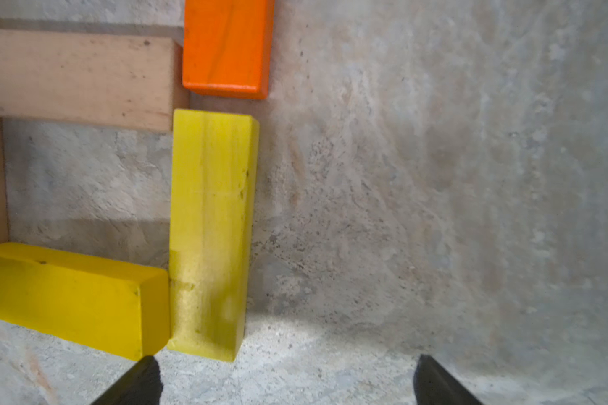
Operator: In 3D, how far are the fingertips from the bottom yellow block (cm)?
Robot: Something like 8.9 centimeters.
